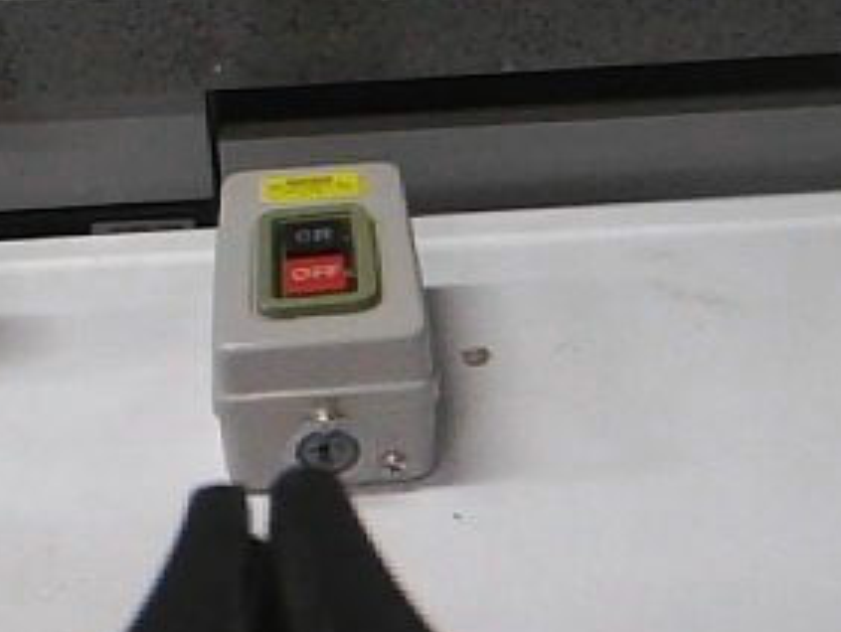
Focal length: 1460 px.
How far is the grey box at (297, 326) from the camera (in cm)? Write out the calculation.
Actual span ≈ 5.6 cm
Opposite edges: (212, 331), (429, 320)
Span in the image = √((429 − 212)² + (331 − 320)²) = 217 px
Distance from the camera = focal length × actual span / span in the image = 1460 × 5.6 / 217 = 37.7 cm
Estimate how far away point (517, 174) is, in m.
0.502
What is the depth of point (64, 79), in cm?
48.3
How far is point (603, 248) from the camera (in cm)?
48.0
